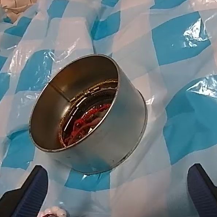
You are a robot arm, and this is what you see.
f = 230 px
The estimated depth of the tin @ (86, 117) from the camera is 21 centimeters.
The segment joining the spot at (180, 145) and the tin @ (86, 117) has a length of 10 centimeters.
Taking depth into account, the spot at (104, 68) and the spot at (55, 171) are 11 centimeters apart.
